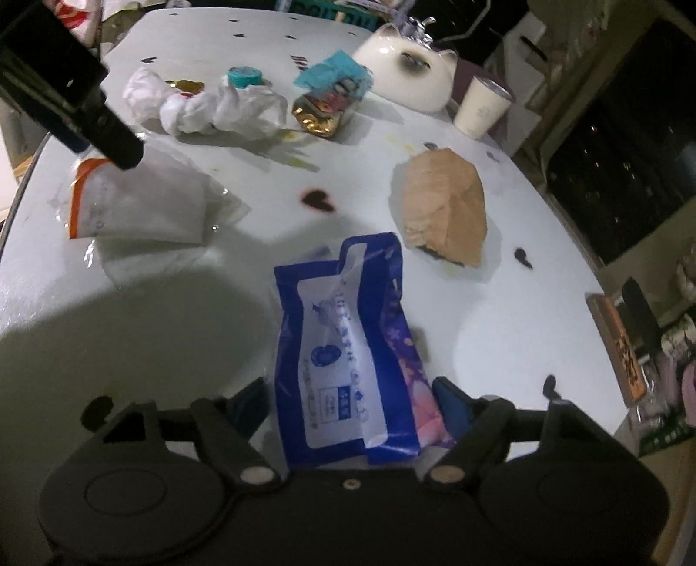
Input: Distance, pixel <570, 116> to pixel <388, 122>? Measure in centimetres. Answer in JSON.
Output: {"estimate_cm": 240.6}
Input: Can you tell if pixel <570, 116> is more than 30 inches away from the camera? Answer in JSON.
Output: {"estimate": true}
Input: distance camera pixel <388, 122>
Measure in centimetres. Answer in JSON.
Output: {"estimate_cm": 39.5}
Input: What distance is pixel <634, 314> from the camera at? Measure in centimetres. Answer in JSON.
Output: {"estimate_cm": 120.0}
